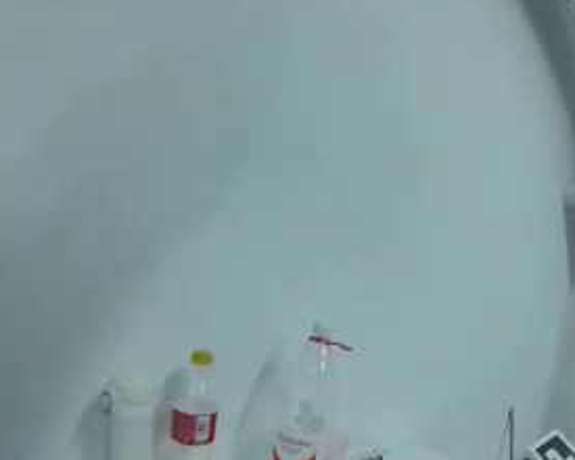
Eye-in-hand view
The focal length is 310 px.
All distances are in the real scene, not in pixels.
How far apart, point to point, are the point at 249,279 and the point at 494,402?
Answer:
Roughly 115.9 centimetres.
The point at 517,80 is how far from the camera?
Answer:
Roughly 112.6 centimetres.
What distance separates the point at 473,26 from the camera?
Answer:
Roughly 95.0 centimetres.
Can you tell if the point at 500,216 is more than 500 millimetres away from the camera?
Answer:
Yes.
